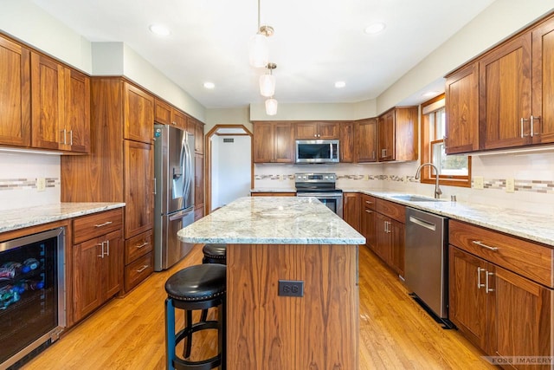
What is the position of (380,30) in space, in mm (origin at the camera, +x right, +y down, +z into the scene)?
(910, -1355, 2303)

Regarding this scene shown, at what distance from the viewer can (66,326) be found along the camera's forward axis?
6.11 feet

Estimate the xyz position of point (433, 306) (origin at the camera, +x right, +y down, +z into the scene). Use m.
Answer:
(1.24, 0.96, 2.08)

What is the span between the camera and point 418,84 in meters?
2.98

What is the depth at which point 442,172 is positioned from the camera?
3.23 meters

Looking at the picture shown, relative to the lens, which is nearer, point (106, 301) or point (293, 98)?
point (106, 301)

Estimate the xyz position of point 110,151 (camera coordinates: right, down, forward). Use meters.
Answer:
(-1.60, -0.32, 2.52)

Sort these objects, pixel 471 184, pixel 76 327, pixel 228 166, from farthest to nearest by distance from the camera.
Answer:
pixel 228 166, pixel 471 184, pixel 76 327

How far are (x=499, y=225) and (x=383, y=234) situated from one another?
1.82 metres

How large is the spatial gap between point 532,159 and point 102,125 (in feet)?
11.9

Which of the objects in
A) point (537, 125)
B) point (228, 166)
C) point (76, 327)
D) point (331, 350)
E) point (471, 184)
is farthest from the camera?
point (228, 166)

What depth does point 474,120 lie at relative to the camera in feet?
6.86

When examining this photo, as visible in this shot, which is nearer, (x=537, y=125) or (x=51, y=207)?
(x=537, y=125)

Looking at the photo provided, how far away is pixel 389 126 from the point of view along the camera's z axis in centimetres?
394

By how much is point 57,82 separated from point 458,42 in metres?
3.42

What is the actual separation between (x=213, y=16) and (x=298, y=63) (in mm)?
1179

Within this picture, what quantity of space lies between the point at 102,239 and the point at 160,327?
888 millimetres

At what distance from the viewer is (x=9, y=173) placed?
205cm

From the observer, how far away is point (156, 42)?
251cm

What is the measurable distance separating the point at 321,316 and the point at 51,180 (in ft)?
8.70

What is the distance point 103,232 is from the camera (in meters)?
2.24

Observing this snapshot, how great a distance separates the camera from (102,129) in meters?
2.52

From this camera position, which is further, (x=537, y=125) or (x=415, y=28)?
(x=415, y=28)
